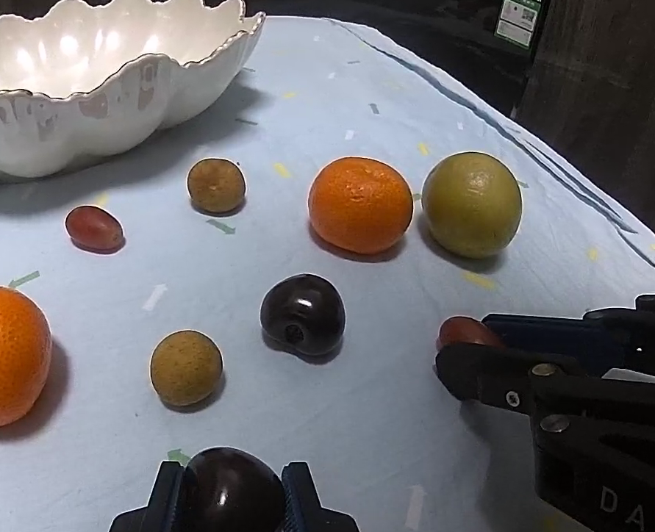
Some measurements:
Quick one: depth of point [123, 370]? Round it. It's 5 inches away.
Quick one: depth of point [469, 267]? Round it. It's 8 inches away.
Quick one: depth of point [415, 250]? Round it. It's 8 inches away.
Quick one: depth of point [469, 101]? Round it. It's 14 inches away.
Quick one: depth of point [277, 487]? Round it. It's 4 inches away.
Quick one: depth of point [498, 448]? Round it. It's 5 inches away.
